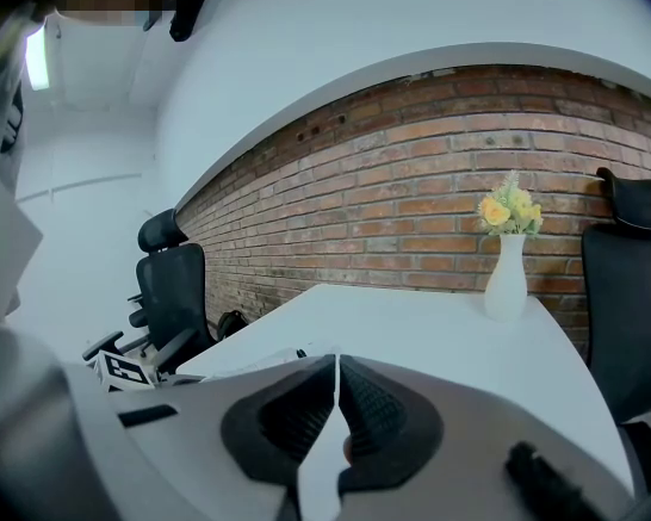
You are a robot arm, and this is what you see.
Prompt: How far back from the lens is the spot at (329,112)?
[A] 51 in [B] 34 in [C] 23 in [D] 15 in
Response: C

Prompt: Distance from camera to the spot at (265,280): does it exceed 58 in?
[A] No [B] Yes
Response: A

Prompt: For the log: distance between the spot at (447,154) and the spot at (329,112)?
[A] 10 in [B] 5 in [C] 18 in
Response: C

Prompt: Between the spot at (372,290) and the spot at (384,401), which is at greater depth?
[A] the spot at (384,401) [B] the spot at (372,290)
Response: B

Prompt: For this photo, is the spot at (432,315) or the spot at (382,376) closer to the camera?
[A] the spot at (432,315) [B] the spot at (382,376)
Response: B

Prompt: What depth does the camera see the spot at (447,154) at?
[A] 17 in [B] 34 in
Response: A

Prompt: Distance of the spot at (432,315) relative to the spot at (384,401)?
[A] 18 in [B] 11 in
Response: A

